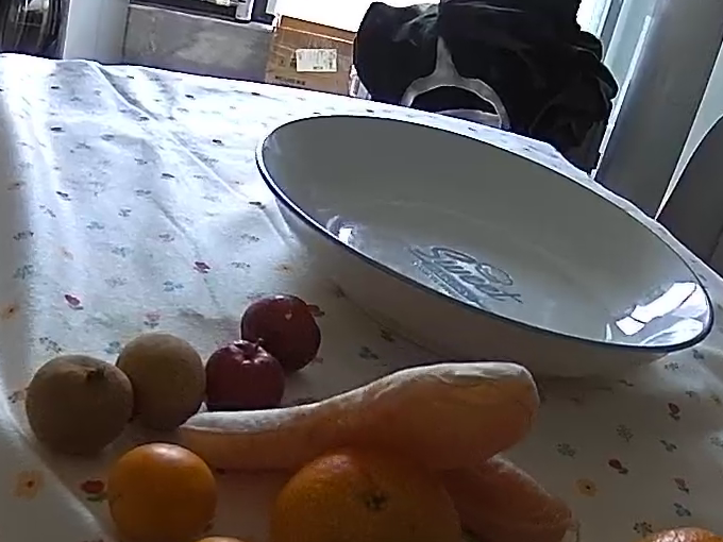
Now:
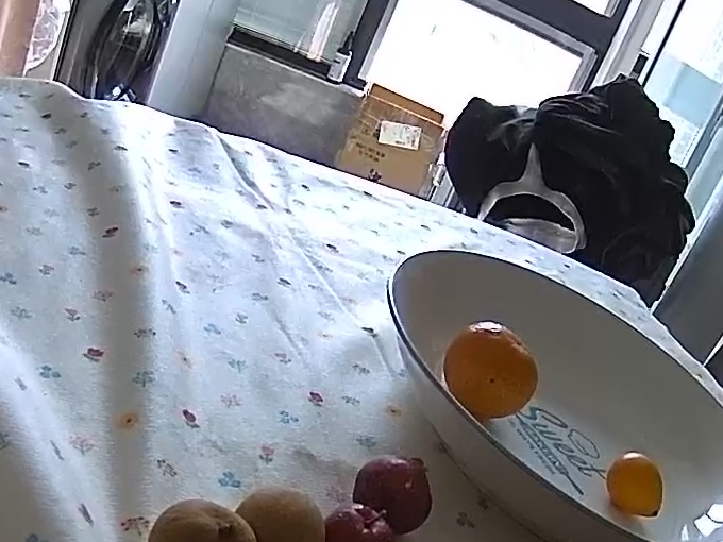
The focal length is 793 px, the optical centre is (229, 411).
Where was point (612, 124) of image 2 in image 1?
[514, 3]
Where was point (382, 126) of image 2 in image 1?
[297, 55]
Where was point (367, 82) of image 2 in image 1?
[275, 15]
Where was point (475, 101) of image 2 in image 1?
[375, 6]
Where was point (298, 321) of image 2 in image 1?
[182, 206]
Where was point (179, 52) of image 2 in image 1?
[83, 21]
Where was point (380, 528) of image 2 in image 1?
[262, 358]
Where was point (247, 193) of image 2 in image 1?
[129, 110]
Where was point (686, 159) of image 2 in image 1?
[598, 29]
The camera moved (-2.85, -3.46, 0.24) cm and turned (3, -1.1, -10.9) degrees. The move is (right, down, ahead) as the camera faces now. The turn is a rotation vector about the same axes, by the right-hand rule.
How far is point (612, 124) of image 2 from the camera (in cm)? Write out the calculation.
In image 1: (514, 3)
Lens distortion: too large to triangulate
Depth ≈ 114.9 cm
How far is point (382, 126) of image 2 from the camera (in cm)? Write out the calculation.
In image 1: (297, 55)
Lens distortion: too large to triangulate
Depth ≈ 237.4 cm
